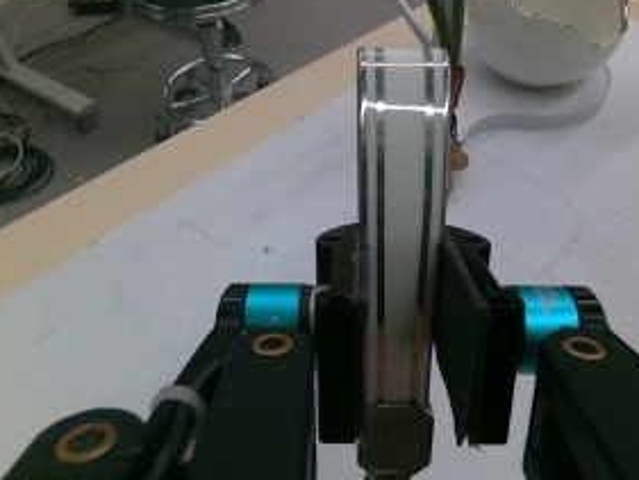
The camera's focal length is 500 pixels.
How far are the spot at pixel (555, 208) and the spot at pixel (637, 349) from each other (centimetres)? Around 11.9 cm, point to point.
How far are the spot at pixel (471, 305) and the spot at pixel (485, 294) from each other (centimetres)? Around 0.4 cm, point to point.
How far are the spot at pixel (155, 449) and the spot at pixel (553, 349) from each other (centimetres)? Around 5.4 cm, point to point.
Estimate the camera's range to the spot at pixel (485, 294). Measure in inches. 3.1 in.
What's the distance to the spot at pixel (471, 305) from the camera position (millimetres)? It's about 77 mm away.
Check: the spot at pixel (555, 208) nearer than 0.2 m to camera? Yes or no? No
